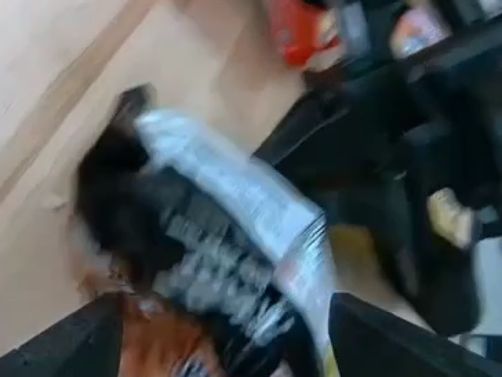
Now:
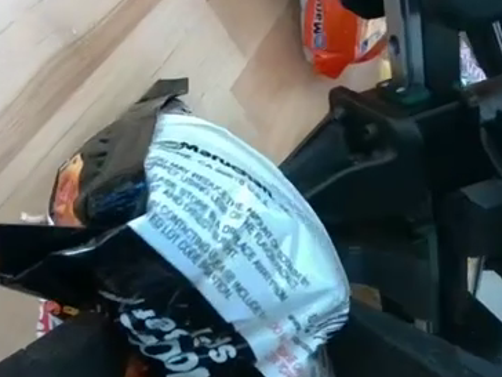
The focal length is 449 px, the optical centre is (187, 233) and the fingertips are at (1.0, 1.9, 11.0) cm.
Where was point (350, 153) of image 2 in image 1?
[320, 117]
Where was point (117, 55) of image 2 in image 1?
[110, 68]
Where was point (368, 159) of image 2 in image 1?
[330, 116]
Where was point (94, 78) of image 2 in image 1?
[93, 87]
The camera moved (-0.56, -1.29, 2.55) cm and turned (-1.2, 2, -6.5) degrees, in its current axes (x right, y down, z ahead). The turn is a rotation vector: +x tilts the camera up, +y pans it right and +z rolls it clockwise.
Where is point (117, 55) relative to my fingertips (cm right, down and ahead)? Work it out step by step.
In image 1: (110, 68)
Lens distortion: small
Without the rotation = (110, 68) rotated by (1.2, -2, 6.5) degrees = (113, 48)
Disparity in y = 48 - 55 = -7 px, too small to triangulate
Depth ≈ 14.8 cm
Right of the camera = (x - centre x) * depth / focal length = (117 - 187) * 14.8 / 449 = -2.3 cm
Down from the camera = (y - centre y) * depth / focal length = (55 - 233) * 14.8 / 449 = -5.9 cm
From the fingertips = (right, down, depth) - fingertips = (-2.3, -5.9, 14.8) - (1.0, 1.9, 11.0) = (-3.3, -7.8, 3.8) cm
If I closed now, would that point be between the fingertips? no
